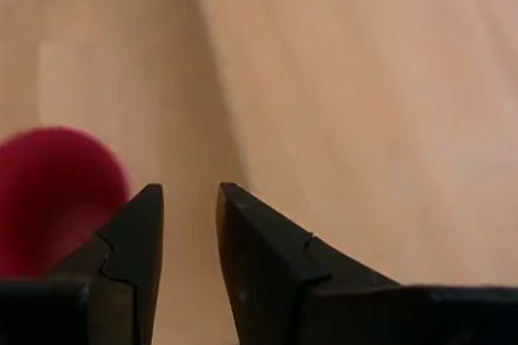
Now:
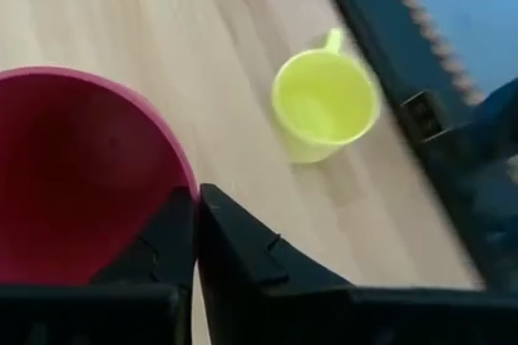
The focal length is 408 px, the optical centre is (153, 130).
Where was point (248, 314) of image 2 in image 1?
on the gripper
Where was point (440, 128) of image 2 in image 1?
out of view
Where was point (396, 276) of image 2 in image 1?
out of view
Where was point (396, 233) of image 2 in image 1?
out of view
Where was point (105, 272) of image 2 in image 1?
on the gripper
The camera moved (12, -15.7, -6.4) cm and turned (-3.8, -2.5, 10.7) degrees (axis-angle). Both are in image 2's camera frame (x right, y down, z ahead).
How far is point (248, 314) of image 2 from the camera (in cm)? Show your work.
Same point in image 1: it moves with the camera, so can't triangulate
Depth by eye ≈ 6.1 cm
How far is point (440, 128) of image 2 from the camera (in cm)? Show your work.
Same point in image 1: out of view, so can't triangulate
Depth by eye ≈ 36.7 cm
